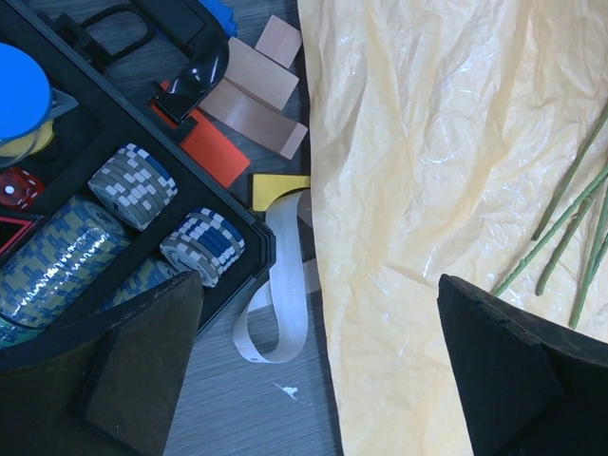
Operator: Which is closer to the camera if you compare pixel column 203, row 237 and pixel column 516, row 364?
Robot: pixel column 516, row 364
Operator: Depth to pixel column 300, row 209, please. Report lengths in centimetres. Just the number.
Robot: 30.4
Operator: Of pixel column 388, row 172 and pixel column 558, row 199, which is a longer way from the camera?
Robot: pixel column 558, row 199
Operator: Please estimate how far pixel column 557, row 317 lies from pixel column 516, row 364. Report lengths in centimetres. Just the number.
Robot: 32.4
